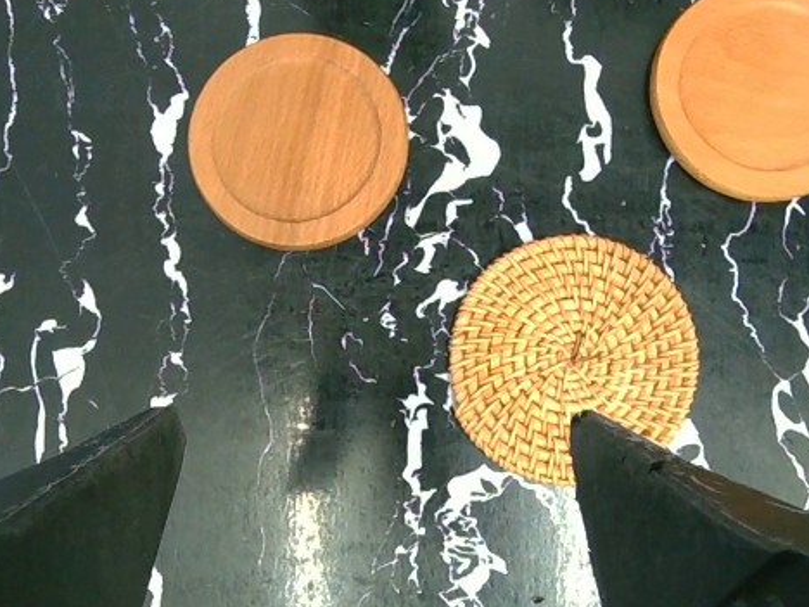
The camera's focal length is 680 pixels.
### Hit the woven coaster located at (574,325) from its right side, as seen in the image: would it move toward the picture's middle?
yes

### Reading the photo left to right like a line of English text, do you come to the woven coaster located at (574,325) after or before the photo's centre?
after

